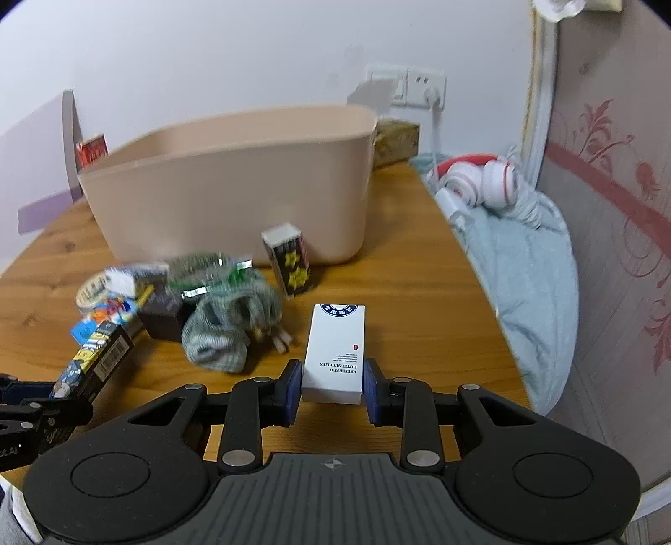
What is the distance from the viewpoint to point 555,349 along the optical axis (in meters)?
0.392

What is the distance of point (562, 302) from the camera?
415 mm

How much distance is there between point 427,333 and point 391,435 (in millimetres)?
86

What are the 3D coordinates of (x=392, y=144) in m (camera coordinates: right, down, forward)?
(0.102, -0.254, 0.478)

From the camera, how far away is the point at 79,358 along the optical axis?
0.507ft

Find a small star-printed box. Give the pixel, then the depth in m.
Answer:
[289, 264], 0.238 m

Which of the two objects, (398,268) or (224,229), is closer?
(224,229)

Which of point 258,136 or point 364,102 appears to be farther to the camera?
point 364,102

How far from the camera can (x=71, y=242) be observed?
1.219 feet

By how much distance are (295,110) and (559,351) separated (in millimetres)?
528

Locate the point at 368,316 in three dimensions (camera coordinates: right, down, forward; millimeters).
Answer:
(28, 16, 237)

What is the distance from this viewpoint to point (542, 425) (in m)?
0.060

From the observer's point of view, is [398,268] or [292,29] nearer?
[398,268]

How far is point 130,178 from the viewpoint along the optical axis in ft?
0.682

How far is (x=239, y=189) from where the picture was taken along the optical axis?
8.61 inches

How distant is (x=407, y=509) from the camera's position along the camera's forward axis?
0.141ft

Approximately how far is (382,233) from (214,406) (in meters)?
0.277

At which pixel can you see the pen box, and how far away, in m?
[97, 356], 0.160 m

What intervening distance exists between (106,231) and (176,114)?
0.526 meters
